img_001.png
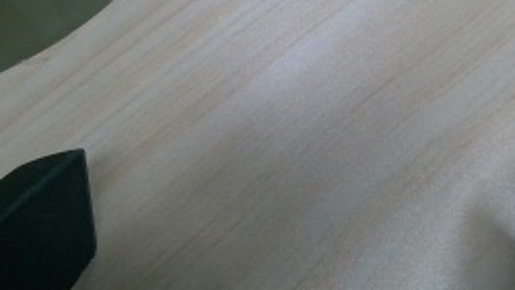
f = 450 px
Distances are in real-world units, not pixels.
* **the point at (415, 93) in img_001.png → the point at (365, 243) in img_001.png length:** 42 millimeters.
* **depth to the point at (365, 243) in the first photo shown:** 96 millimeters.
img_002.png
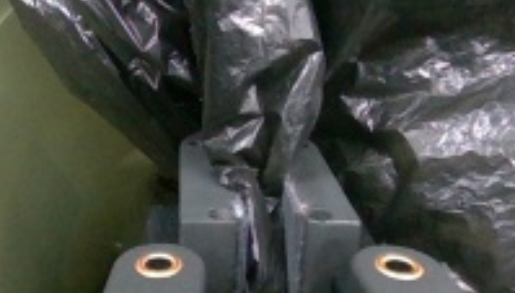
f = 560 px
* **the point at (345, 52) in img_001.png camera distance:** 118 millimeters.
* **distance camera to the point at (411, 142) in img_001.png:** 106 millimeters.
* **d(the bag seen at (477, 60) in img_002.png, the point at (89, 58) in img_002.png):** 80 millimeters.
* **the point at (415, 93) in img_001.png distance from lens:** 112 millimeters.
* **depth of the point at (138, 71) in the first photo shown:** 117 millimeters.
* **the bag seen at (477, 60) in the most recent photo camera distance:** 116 millimeters.
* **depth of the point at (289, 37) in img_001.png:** 120 millimeters.
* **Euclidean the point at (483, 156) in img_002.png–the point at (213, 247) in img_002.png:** 55 millimeters.
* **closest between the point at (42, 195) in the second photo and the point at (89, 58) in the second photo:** The point at (89, 58) in the second photo.
